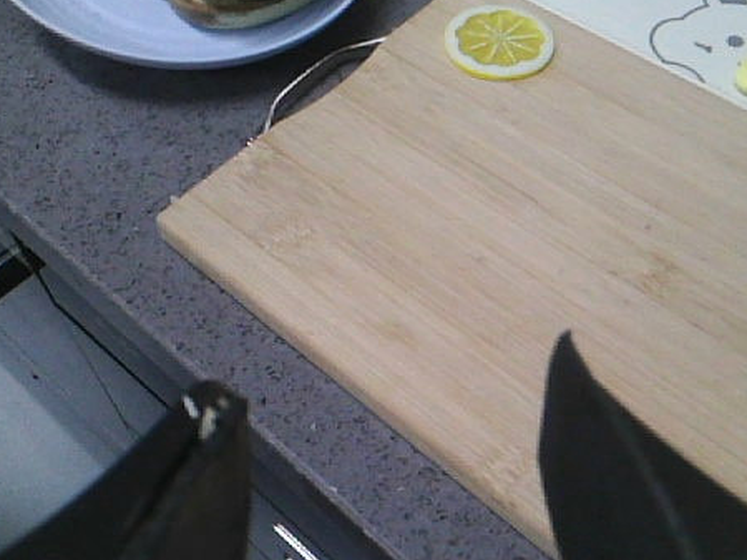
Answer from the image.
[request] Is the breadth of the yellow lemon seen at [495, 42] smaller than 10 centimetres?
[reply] Yes
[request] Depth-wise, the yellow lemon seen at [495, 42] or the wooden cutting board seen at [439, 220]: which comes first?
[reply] The wooden cutting board
